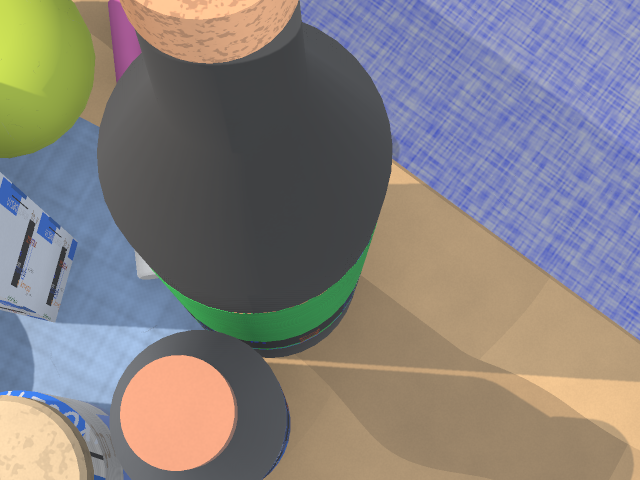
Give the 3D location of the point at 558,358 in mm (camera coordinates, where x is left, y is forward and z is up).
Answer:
(-103, 437, -51)

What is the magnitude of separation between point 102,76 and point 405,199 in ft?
0.486

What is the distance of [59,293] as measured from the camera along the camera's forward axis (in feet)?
1.419

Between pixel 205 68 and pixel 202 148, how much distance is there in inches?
1.70

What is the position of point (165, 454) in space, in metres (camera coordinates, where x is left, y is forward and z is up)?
(0.040, 0.264, -0.056)

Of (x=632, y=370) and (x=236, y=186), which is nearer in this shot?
(x=236, y=186)

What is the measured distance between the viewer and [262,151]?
0.686 feet

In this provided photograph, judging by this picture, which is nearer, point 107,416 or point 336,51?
point 336,51

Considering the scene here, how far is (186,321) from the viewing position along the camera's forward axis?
0.438m

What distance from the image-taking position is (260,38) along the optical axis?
0.158m

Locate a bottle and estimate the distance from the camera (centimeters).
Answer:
(246, 166), 21.1 centimeters

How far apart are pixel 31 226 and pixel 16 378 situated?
0.291 ft

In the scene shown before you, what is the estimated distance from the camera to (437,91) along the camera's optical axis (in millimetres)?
1195

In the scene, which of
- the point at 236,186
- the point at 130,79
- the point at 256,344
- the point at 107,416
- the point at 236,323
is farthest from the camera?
the point at 107,416

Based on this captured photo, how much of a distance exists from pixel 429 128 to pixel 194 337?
0.903 metres

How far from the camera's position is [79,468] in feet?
1.071

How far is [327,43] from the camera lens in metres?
0.246

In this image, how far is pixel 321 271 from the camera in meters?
0.253
